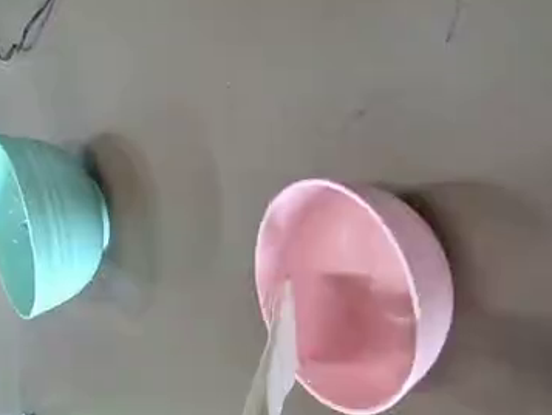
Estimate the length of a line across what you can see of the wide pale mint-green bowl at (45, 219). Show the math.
Real size ≈ 16.9 cm
Opposite edges: (25, 138), (66, 300)
Apparent size = √((66 − 25)² + (300 − 138)²) = 167 px
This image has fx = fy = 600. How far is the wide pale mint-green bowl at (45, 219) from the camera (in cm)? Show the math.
Depth = focal length × real size ÷ apparent size = 600 × 16.9 ÷ 167 = 60.7 cm
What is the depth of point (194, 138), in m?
0.482
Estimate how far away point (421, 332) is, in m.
0.257
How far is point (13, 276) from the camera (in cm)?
69.4
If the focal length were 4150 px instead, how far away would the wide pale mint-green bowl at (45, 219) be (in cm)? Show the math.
Depth = focal length × real size ÷ apparent size = 4150 × 16.9 ÷ 167 = 420.0 cm
